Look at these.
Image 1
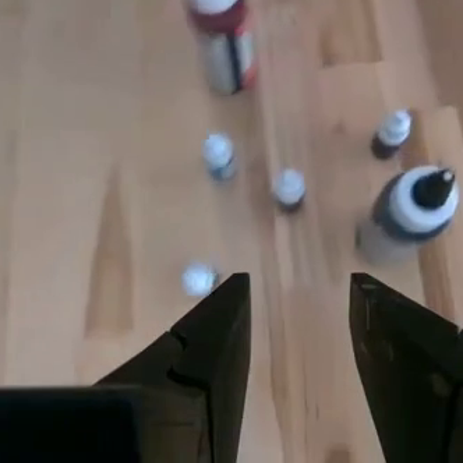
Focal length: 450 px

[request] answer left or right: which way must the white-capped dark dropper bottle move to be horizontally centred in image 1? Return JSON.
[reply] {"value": "left"}
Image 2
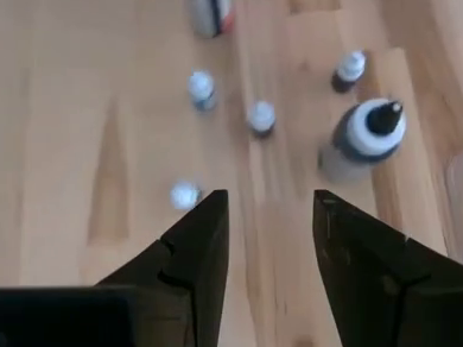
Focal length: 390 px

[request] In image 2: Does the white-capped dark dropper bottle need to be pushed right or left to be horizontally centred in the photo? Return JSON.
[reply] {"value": "left"}
